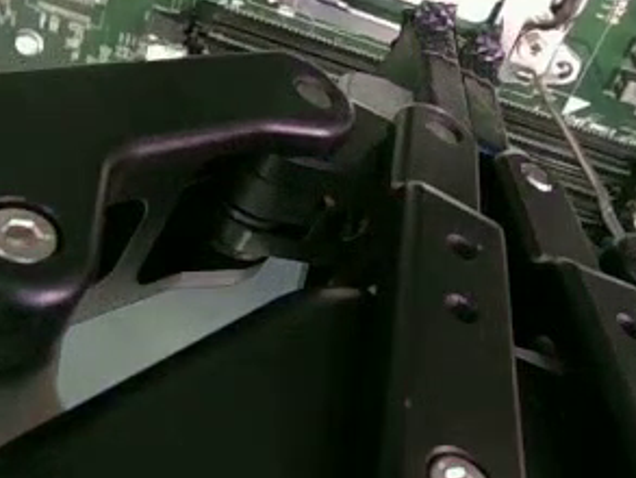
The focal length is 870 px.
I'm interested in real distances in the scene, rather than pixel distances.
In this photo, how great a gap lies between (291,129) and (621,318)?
0.04 metres

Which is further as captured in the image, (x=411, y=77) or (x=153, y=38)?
(x=153, y=38)

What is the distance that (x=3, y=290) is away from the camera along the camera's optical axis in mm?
68

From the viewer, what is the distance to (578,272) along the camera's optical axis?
98mm

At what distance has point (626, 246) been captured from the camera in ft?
0.38

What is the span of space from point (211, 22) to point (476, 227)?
0.15 metres

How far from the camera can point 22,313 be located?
0.07 m

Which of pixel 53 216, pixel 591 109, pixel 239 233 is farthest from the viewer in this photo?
pixel 591 109

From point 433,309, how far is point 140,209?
3.5cm

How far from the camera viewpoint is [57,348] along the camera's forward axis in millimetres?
77

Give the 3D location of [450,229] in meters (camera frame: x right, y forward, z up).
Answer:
(0.014, 0.094, 0.001)

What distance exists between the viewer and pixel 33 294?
0.07 metres

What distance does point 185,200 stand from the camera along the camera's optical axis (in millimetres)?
108

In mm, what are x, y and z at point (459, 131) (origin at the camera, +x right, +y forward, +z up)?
(20, 120, 15)

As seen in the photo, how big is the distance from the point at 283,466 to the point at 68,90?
0.04 m

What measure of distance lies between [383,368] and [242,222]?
38 mm

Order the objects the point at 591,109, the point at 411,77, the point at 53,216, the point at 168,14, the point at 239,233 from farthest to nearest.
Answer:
the point at 591,109, the point at 168,14, the point at 411,77, the point at 239,233, the point at 53,216

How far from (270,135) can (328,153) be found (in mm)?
10

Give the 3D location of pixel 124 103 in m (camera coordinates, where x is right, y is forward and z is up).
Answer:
(-0.020, 0.091, 0.014)

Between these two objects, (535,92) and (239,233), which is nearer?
(239,233)

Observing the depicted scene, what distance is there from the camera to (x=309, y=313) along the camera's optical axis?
0.278 ft

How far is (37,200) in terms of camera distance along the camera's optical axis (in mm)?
76

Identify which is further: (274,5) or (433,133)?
(274,5)
